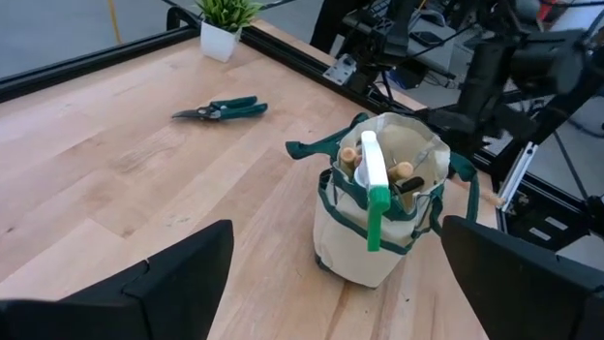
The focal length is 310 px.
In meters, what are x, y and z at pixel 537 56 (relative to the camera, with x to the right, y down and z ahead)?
(0.296, -0.142, 0.387)

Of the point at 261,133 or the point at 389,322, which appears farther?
the point at 261,133

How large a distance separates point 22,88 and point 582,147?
16.459 ft

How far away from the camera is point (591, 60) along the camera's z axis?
531mm

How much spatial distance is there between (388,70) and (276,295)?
53.9 cm

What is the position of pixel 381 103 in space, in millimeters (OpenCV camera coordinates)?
(187, -156, 731)

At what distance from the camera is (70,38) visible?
7.009 feet

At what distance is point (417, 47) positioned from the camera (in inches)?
38.64

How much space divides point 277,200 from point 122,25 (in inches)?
106.91

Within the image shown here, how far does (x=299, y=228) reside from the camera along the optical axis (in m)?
0.423

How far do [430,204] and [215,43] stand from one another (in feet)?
1.740

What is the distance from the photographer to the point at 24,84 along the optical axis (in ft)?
1.398

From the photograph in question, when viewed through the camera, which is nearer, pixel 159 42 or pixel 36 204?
pixel 36 204

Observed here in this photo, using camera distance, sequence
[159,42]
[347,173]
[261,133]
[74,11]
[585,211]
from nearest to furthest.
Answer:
[347,173]
[261,133]
[159,42]
[585,211]
[74,11]

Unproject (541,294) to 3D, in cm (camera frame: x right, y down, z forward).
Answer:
(5.1, 2.7, 6.5)

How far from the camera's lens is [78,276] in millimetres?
300

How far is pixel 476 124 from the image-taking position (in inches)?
17.77

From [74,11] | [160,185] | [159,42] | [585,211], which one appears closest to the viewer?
[160,185]

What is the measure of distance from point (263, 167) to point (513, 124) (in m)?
0.365

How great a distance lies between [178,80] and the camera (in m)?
0.568

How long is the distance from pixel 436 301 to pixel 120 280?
43.3 cm

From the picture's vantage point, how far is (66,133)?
411 millimetres

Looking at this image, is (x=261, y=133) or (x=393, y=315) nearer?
(x=393, y=315)
